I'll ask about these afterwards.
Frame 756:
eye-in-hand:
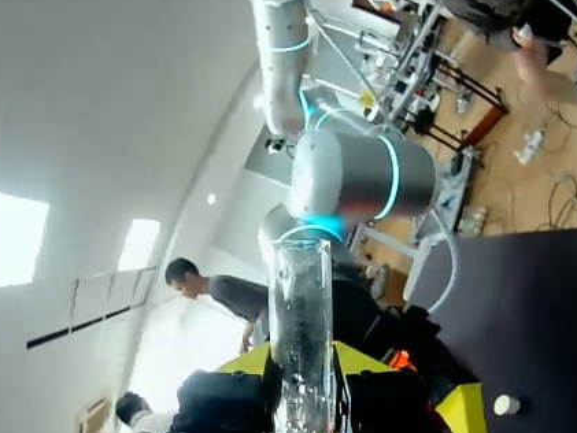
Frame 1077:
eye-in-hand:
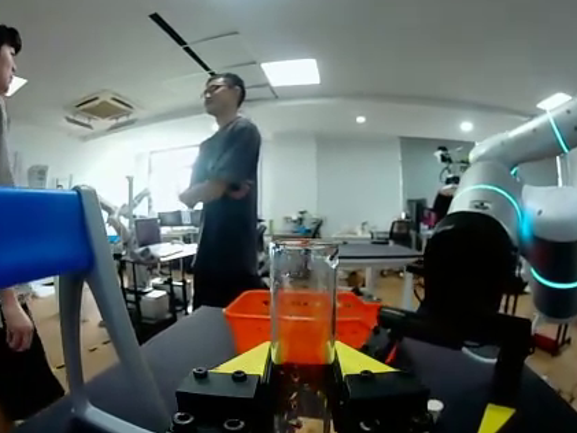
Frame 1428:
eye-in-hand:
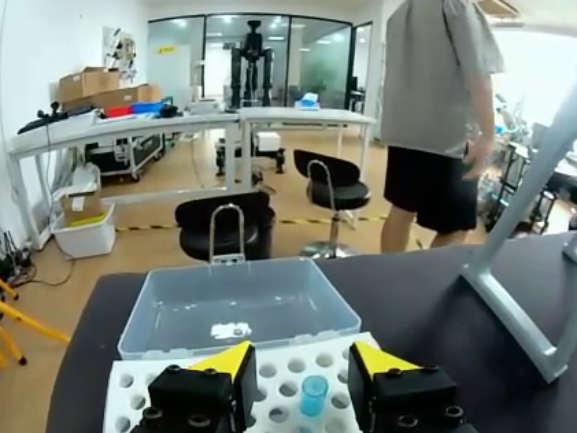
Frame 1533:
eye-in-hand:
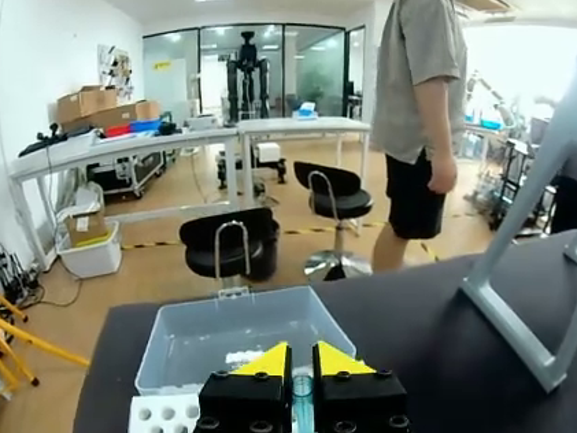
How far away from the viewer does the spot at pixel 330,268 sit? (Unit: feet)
I'd say 5.2 feet.
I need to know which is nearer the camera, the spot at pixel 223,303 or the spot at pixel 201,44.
Closer: the spot at pixel 223,303
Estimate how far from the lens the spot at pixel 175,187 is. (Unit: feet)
Approximately 9.6 feet.
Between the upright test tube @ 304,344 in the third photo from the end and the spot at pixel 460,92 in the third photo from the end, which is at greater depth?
That's the spot at pixel 460,92 in the third photo from the end.
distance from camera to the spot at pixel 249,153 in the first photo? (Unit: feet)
About 17.7 feet.
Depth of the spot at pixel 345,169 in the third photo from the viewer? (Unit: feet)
About 3.8 feet from the camera.
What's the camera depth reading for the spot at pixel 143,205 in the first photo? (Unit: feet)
It's 9.2 feet away.
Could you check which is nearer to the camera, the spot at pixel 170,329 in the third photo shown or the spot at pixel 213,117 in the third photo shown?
The spot at pixel 170,329 in the third photo shown.
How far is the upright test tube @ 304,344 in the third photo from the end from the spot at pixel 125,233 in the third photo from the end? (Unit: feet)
I'd say 9.4 feet.
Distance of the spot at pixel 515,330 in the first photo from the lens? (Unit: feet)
I'd estimate 0.8 feet.
